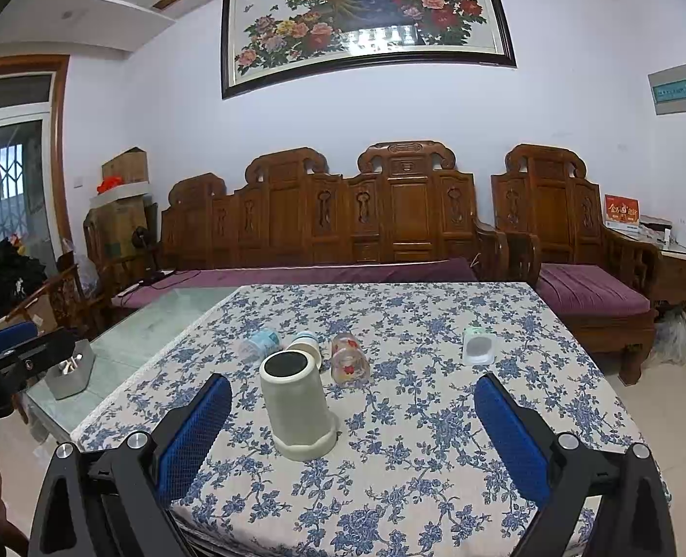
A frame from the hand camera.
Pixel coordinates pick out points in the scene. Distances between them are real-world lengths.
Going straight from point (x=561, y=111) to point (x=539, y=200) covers 60 cm.
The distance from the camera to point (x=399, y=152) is 150 cm.
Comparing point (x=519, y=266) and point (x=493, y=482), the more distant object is point (x=519, y=266).
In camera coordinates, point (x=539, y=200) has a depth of 133 cm.
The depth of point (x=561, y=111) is 118 cm.
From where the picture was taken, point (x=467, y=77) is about 129 cm away.
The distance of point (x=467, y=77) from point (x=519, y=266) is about 112 cm.
